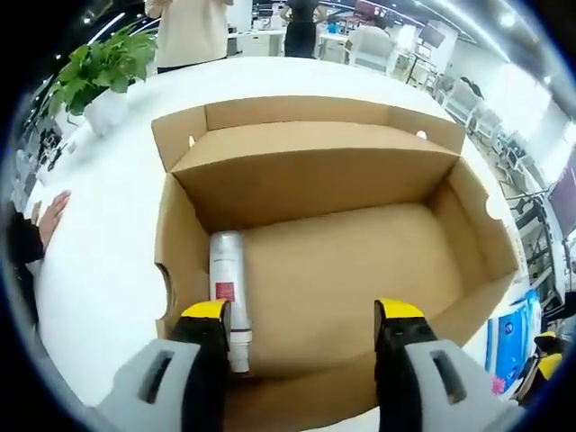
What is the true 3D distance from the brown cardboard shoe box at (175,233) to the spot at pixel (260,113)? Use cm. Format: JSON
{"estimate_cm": 19.3}
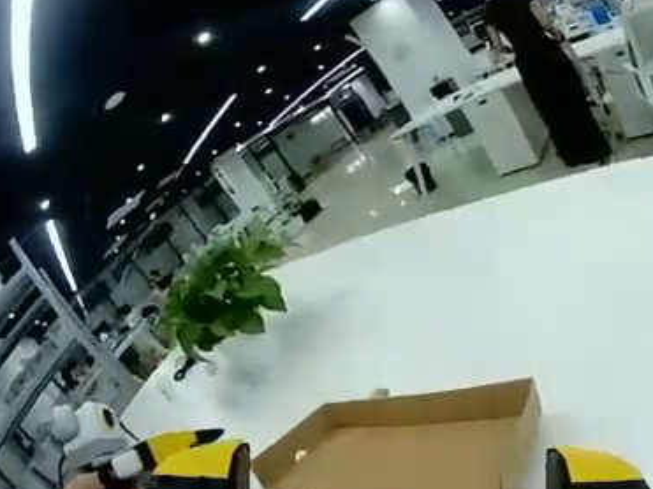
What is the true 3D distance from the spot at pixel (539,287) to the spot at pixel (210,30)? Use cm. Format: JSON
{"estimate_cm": 379.0}
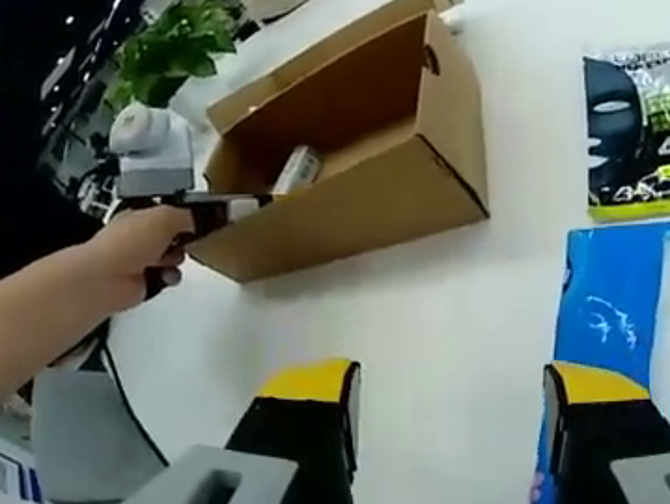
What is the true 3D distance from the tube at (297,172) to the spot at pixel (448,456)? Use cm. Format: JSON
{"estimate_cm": 30.2}
